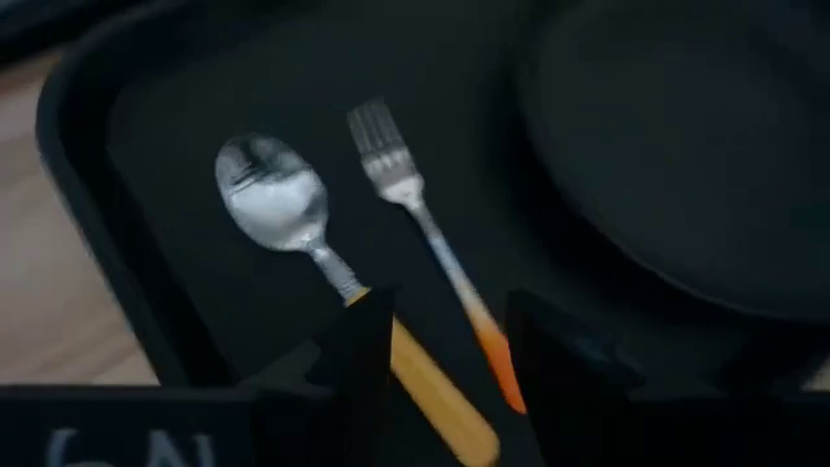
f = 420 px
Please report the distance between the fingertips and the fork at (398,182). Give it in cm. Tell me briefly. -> 10.7 cm in a straight line.
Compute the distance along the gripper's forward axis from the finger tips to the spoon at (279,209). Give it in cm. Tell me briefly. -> 8.4 cm.
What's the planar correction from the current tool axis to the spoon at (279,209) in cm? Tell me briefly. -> You'd go 7.2 cm left and 0.3 cm up.
